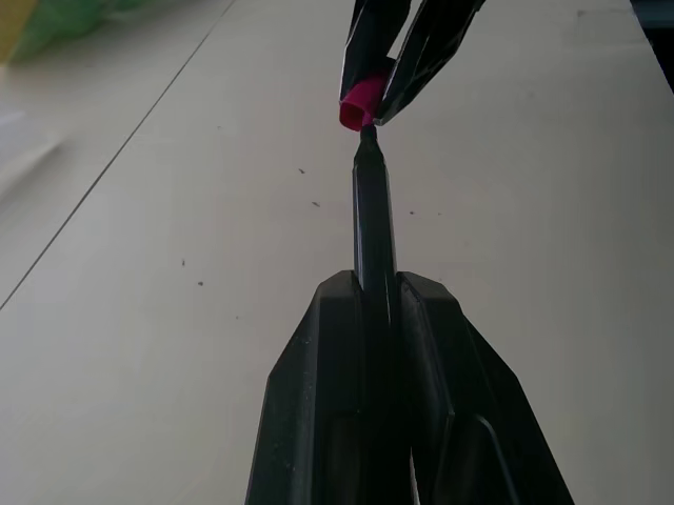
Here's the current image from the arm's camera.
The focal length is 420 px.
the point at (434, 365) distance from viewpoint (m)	0.06
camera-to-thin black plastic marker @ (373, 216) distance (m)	0.10
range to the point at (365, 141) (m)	0.11
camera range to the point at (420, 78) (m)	0.12
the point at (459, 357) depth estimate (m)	0.06
